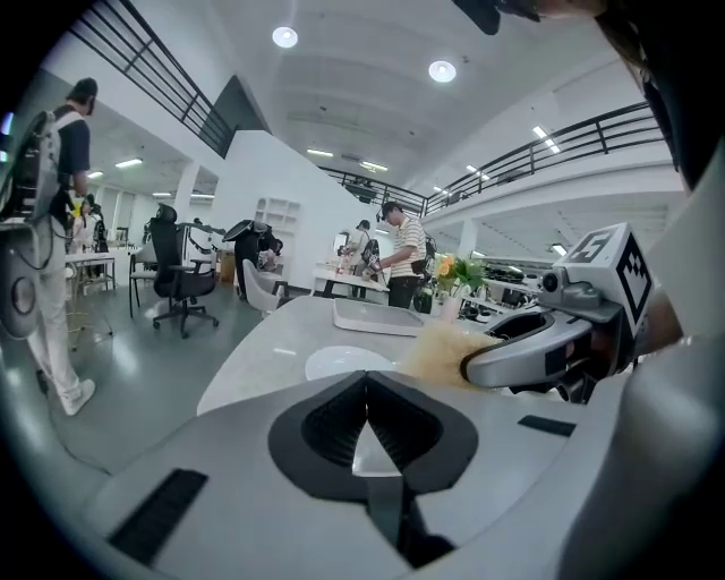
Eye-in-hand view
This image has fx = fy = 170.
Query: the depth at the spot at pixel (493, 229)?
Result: approx. 148.5 inches
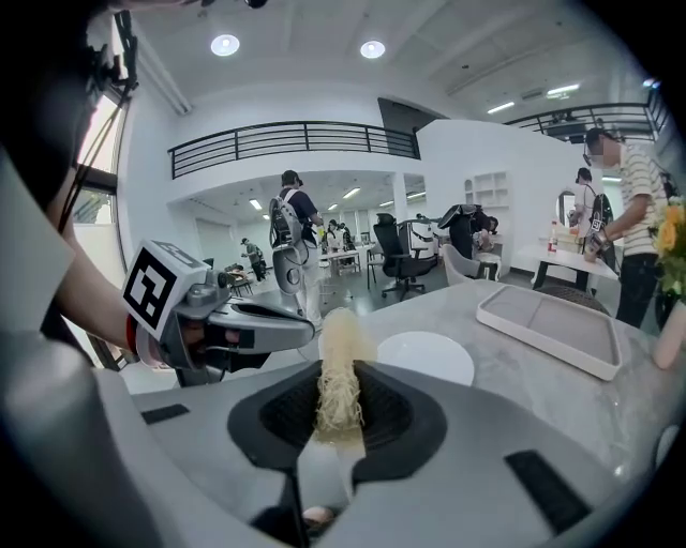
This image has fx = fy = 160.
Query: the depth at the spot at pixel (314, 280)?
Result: approx. 67.0 inches
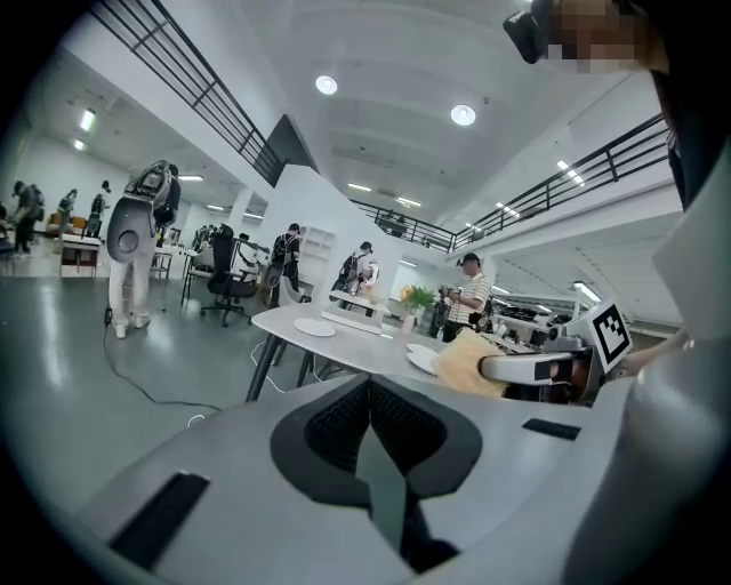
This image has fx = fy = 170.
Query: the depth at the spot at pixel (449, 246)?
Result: approx. 228.4 inches
